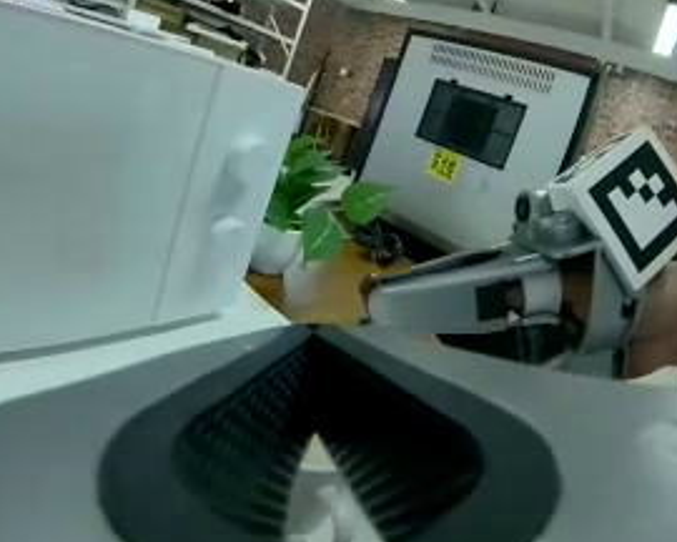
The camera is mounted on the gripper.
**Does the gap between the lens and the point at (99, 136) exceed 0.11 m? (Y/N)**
Y

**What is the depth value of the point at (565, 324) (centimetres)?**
21.8 cm

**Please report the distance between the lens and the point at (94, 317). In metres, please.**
0.275 m

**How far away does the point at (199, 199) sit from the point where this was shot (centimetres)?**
28.7 cm

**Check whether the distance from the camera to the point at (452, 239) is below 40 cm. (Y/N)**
N

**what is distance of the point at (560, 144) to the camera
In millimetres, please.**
619 mm

